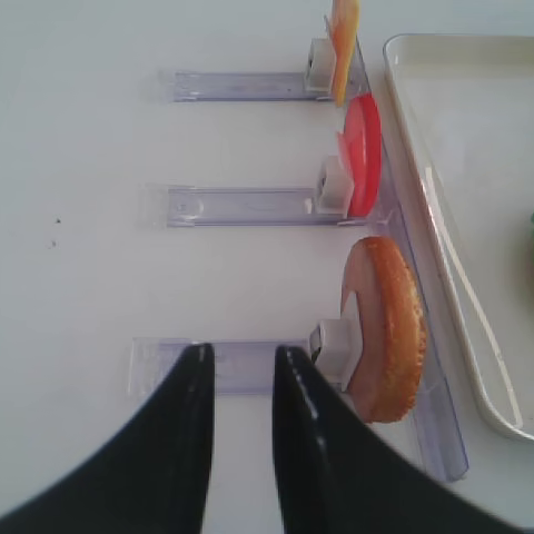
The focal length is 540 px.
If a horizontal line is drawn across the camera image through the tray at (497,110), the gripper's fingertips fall below it.
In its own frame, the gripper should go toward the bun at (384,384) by 2.4 inches right and 2.7 inches down.
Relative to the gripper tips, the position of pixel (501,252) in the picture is higher.
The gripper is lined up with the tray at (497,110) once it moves 8.1 inches right and 0.3 inches up.
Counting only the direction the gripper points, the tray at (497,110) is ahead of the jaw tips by 13.2 inches.
